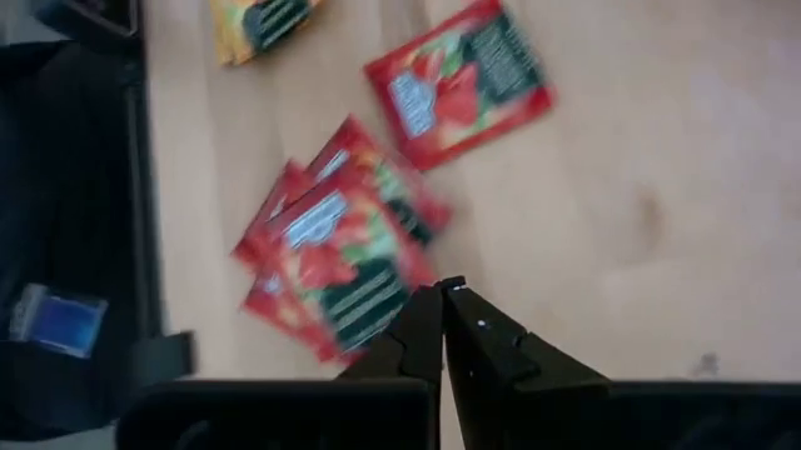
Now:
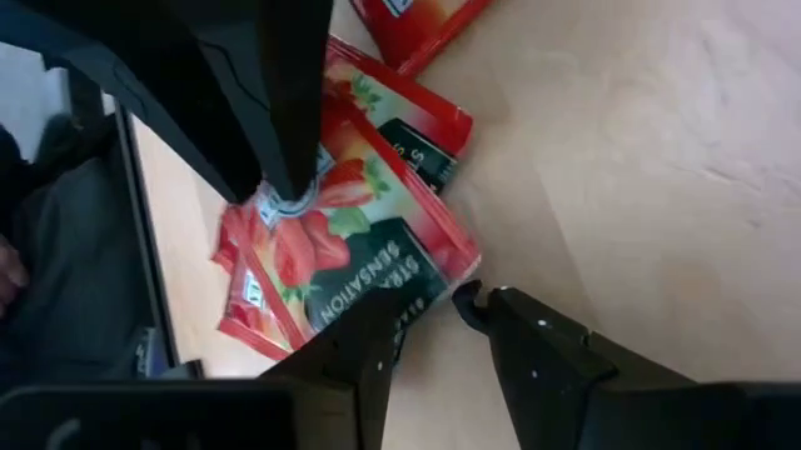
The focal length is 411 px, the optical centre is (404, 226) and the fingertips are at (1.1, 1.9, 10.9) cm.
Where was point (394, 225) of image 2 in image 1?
[387, 261]
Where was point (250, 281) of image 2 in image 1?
[274, 279]
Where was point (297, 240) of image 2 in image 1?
[317, 259]
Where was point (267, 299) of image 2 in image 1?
[287, 293]
